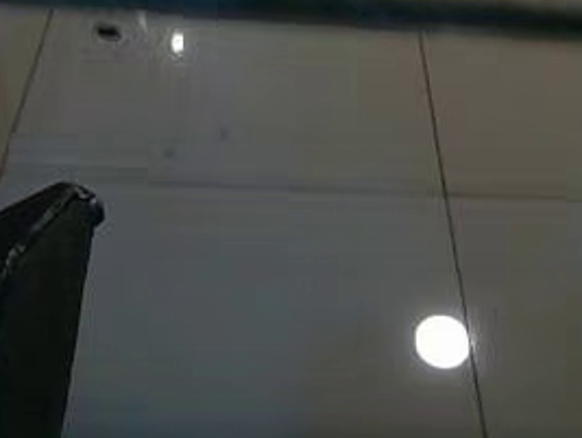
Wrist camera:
### From where this photo was taken, how far away is the point at (20, 260) (centimetres)? Digits only.
8.6

### Tell me the distance from the camera to the point at (452, 325). Use centimetres. Digits only.
101.6

### Can you tell how far the point at (443, 430) is from the camera (centimetres)? Digits only.
93.9

### Distance of the point at (443, 397) from the lens (centimetres)? Digits only.
96.1

